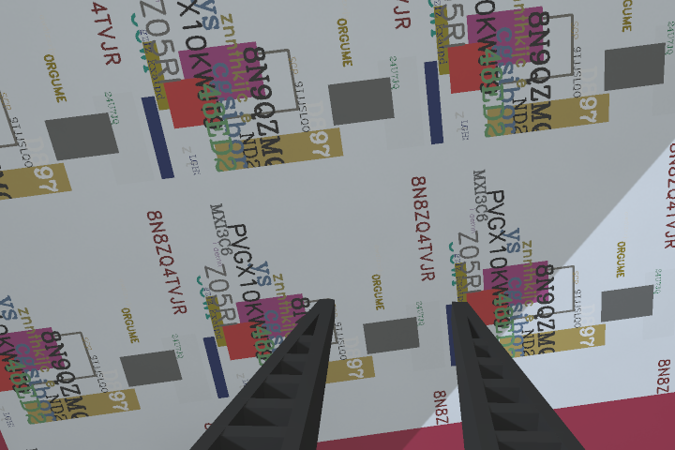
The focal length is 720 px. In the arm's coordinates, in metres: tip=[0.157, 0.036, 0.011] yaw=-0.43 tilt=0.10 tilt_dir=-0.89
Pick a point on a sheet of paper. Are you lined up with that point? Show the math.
Sheet of paper: pixel (382, 203)
Where the gripper would land: (371, 168)
Gap right in the image ≈ 0.004 m
Gap up in the image ≈ -0.013 m
Image right, in the arm's axes = (cos(yaw), sin(yaw)) = (cos(-0.43), sin(-0.43)) = (0.909, -0.417)
Image up, in the arm's axes = (-sin(yaw), cos(yaw)) = (0.417, 0.909)
Move = gap right × image right + gap up × image up = 0.004 × (0.909, -0.417) + (-0.013) × (0.417, 0.909) = (-0.002, -0.013) m
New position = tip + move = (0.157, 0.036) + (-0.002, -0.013) = (0.155, 0.023) m
Length of the move = √((-0.002)² + (-0.013)²) = 0.013 m
Lined up (within 0.02 m)? 0.013 < 0.02, so yes
